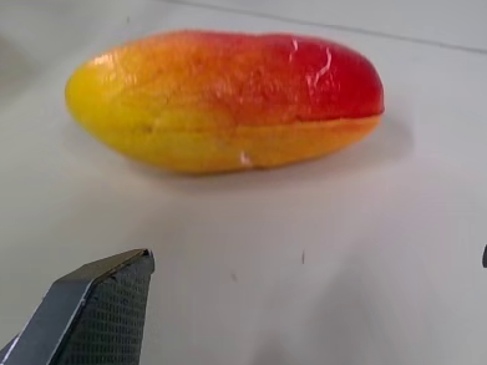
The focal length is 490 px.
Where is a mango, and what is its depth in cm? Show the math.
Location: (224, 100)
Edge pixels: (65, 102), (384, 102)
Span in pixels = 384 - 65 = 319 px
True span ≈ 11.7 cm
Distance = focal length × true span / span in pixels = 490 × 11.7 / 319 = 18.0 cm
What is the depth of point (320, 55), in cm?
17.9
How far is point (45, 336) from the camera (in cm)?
6.4
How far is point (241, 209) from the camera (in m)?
0.18
